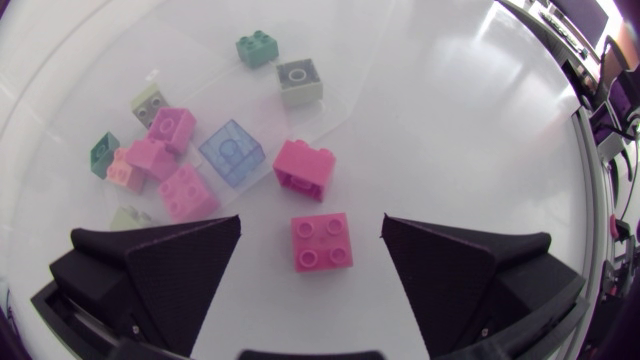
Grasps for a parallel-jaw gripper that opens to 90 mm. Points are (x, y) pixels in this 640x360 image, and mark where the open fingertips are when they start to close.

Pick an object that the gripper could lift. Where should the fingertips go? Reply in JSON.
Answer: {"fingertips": [[233, 65], [280, 42]]}

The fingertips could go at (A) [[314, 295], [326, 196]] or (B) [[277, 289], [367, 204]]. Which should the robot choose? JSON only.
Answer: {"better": "B", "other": "blocked"}

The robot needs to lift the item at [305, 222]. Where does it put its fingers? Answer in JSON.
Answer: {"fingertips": [[276, 249], [364, 238]]}

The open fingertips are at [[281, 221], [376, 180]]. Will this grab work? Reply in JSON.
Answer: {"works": false, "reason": "slips"}

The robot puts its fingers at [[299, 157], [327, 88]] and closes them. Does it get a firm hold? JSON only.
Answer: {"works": false, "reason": "finger_hits_object"}

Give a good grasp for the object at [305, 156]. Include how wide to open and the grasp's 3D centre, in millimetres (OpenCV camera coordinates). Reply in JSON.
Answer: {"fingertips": [[254, 162], [359, 200]], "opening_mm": 75, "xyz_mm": [-4, 12, 146]}

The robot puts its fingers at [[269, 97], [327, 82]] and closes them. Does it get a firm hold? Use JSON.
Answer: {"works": true}

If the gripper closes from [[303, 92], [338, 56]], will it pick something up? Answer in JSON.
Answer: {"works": false, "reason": "finger_hits_object"}

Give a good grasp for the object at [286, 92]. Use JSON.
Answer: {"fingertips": [[260, 98], [334, 80]]}

